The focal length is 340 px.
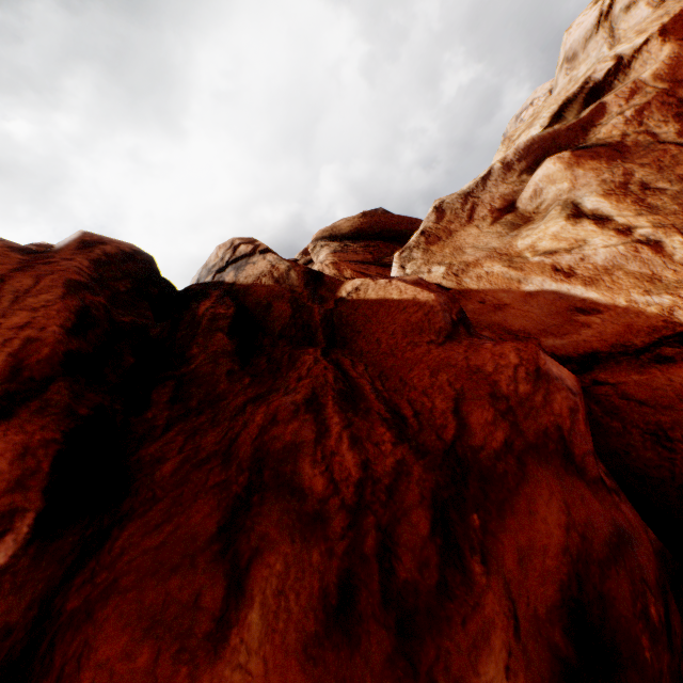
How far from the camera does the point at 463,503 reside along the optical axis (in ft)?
9.41

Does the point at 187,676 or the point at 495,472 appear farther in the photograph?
the point at 495,472

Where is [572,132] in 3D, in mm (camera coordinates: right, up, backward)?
(5703, 5150, -8430)

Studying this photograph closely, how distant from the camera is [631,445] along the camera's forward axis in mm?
5320

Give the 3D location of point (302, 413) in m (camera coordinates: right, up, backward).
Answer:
(-0.38, -0.70, -3.34)

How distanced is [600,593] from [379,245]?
14.3 m

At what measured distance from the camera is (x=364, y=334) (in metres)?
5.10

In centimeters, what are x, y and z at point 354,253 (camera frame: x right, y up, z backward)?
(60, 394, -1527)

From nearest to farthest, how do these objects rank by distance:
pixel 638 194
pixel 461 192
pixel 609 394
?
1. pixel 609 394
2. pixel 638 194
3. pixel 461 192

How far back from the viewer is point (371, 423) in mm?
3396

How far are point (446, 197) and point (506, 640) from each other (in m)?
9.84

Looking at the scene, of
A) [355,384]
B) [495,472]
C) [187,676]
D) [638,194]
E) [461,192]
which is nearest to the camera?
[187,676]

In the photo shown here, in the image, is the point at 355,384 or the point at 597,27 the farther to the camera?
the point at 597,27

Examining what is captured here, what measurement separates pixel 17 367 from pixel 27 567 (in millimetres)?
1652

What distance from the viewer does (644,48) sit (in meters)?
7.89

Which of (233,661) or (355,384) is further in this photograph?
(355,384)

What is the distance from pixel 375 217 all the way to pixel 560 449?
15.2 meters

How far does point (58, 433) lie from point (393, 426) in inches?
116

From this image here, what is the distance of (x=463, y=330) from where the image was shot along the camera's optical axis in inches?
201

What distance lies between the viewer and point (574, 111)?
884 cm

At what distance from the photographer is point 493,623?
94.4 inches

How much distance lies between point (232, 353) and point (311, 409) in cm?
213

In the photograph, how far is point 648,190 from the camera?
7137 millimetres
